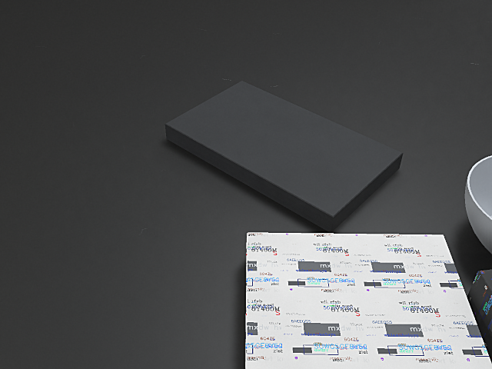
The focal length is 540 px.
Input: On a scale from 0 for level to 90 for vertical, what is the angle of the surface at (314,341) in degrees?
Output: 0
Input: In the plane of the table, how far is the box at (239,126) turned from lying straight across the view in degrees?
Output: 41
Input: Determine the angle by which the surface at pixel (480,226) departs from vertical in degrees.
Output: 16
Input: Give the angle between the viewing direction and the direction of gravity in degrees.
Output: 50
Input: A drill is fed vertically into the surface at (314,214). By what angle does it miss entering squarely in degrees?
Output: 90
